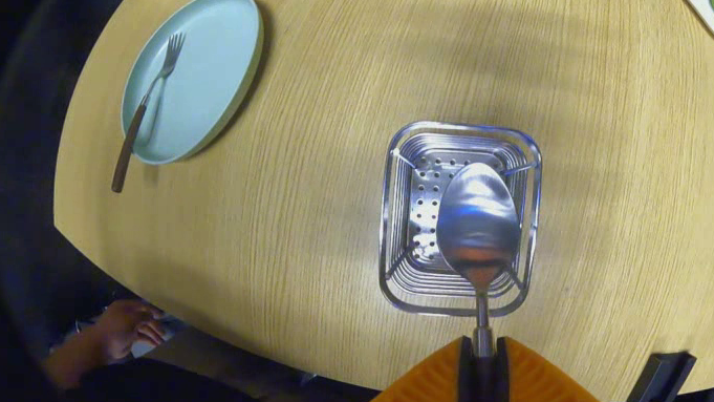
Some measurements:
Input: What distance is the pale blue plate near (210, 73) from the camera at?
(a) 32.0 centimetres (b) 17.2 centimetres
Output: a
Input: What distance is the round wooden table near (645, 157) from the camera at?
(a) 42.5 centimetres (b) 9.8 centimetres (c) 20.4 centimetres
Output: c
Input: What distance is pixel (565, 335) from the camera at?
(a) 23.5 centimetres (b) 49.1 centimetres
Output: a
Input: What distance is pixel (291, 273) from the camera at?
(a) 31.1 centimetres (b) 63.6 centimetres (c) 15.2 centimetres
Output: a
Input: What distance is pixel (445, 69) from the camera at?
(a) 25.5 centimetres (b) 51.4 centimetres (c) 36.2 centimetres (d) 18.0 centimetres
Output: a
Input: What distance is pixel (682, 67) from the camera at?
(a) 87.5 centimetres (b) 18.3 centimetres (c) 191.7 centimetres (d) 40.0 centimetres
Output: b
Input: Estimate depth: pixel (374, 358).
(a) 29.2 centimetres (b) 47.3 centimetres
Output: a
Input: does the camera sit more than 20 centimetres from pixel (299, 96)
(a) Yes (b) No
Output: a
